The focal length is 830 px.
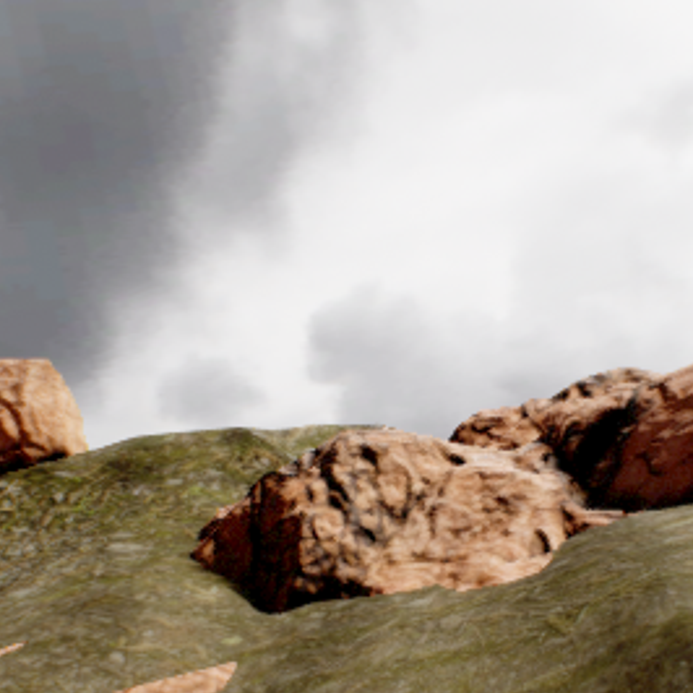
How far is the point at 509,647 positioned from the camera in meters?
16.3

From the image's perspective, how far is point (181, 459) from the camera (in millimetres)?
50525

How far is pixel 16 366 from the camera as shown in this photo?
60360mm

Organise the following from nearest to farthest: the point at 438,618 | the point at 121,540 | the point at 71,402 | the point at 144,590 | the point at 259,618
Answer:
the point at 438,618 → the point at 259,618 → the point at 144,590 → the point at 121,540 → the point at 71,402

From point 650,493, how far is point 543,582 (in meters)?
7.06

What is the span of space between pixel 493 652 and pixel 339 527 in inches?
487

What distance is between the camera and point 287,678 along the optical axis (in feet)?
61.4

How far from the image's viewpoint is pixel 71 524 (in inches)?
1699

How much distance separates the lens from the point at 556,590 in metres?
18.7

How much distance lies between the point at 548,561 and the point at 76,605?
621 inches

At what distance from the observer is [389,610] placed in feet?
72.4

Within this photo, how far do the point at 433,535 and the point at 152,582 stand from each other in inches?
402

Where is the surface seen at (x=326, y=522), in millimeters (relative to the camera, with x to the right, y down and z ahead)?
(-648, 6242, 28581)

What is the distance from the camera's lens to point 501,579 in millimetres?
21621

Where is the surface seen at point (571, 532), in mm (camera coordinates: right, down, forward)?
(7014, 5841, 24737)

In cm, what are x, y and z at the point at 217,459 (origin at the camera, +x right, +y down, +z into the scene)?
(-740, 701, 4963)

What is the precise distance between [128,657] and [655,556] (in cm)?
1431

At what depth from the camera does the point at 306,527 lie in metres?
28.3

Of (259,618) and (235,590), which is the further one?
(235,590)

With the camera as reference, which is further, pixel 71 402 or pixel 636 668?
pixel 71 402

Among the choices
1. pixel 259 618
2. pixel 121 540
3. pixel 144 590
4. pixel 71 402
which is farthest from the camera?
pixel 71 402

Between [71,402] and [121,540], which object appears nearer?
[121,540]

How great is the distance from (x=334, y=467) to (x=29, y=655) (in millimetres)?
12158
